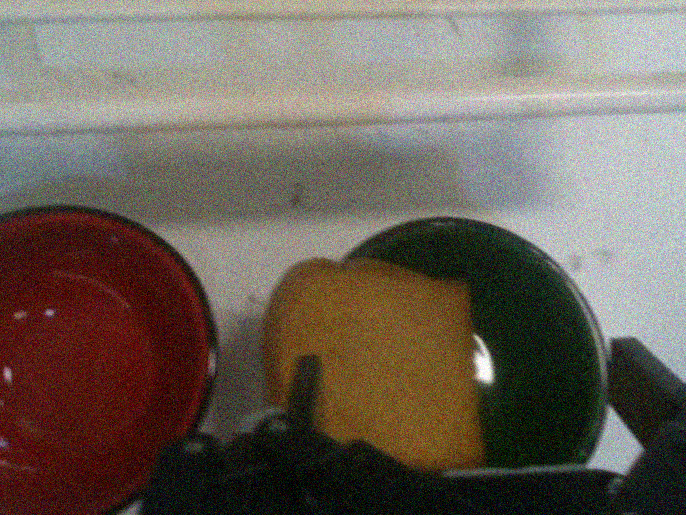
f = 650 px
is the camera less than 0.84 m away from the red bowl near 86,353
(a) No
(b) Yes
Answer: (b) Yes
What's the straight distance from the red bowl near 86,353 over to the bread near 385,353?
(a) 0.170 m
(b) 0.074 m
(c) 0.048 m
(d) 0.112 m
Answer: (a) 0.170 m
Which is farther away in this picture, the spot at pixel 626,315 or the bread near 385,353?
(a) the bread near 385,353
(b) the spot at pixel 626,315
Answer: (b) the spot at pixel 626,315
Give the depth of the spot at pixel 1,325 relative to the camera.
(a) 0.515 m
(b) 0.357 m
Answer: (b) 0.357 m
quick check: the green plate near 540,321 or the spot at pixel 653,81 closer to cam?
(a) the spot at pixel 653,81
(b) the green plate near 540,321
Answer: (a) the spot at pixel 653,81
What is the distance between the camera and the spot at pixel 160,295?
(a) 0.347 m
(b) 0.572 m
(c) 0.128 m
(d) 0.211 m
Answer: (a) 0.347 m
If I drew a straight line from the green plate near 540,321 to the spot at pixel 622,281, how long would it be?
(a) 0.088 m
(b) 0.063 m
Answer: (a) 0.088 m
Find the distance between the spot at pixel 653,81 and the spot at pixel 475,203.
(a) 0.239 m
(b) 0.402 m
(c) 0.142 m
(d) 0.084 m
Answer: (c) 0.142 m
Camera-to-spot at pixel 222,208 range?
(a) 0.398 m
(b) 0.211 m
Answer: (a) 0.398 m
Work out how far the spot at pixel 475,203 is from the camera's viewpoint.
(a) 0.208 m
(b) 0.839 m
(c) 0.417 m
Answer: (c) 0.417 m
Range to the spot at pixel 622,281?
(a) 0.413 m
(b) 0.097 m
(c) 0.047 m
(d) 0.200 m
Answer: (a) 0.413 m
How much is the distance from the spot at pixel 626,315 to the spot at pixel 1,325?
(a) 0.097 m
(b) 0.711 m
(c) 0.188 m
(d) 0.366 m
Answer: (d) 0.366 m
